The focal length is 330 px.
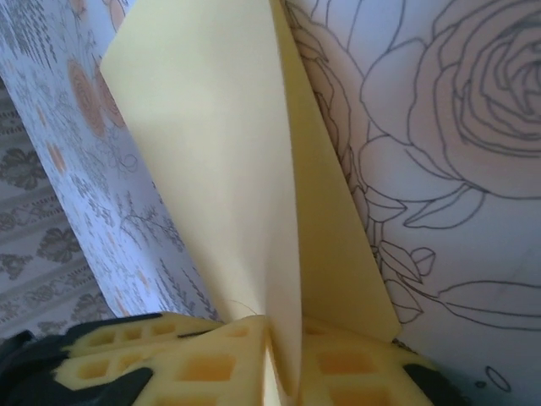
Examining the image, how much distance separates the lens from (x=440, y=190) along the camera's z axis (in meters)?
0.049

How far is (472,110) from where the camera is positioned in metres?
0.042

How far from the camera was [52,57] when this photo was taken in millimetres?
187

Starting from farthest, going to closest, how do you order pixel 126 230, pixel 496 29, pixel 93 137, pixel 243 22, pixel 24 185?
pixel 24 185 → pixel 126 230 → pixel 93 137 → pixel 243 22 → pixel 496 29

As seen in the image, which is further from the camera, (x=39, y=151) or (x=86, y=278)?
(x=86, y=278)

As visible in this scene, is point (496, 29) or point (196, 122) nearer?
point (496, 29)

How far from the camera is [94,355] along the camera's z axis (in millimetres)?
122

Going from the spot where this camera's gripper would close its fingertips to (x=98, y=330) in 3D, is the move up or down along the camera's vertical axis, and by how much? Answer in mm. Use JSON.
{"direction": "down", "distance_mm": 18}

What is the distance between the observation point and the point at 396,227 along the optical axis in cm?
5.8

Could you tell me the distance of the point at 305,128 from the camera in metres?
0.062

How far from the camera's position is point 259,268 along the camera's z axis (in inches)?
3.74

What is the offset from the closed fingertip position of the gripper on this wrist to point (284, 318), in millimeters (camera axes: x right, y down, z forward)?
(2, -7, -11)

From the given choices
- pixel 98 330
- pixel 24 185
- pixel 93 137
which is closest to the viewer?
pixel 98 330

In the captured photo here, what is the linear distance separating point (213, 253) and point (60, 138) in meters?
0.224

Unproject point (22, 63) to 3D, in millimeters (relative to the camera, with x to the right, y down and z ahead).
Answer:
(-204, -113, 266)

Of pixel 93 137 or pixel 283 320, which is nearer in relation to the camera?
pixel 283 320

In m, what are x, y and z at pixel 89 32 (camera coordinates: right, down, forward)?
(-0.073, -0.068, 0.130)

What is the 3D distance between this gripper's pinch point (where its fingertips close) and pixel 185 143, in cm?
6.1

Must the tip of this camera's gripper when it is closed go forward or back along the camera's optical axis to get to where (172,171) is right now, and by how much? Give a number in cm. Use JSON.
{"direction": "forward", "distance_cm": 2.4}

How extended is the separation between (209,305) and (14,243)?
539mm

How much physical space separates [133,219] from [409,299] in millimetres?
172

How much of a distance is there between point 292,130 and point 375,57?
2.0cm

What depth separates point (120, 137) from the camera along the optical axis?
0.499 feet

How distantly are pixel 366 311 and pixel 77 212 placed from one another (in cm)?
39.4

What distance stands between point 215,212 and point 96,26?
8.5 centimetres

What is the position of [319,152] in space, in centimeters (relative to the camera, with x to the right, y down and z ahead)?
(0.9, -0.9, 6.3)

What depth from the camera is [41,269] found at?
55.9 centimetres
